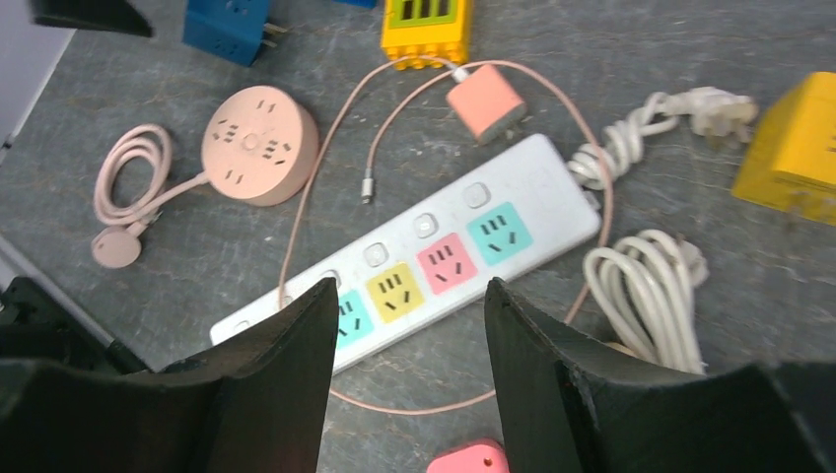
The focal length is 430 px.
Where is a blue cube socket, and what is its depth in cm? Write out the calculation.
Location: (225, 22)
Edges: (184, 22), (262, 33)
Size in the image = √((262 − 184)² + (33 − 22)²) = 79 px
Physical size ≈ 6.6 cm
Distance from the camera = focal length × physical size / size in the image = 430 × 6.6 / 79 = 35.9 cm
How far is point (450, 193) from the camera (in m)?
0.30
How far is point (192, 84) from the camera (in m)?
0.43
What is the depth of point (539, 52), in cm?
33.0
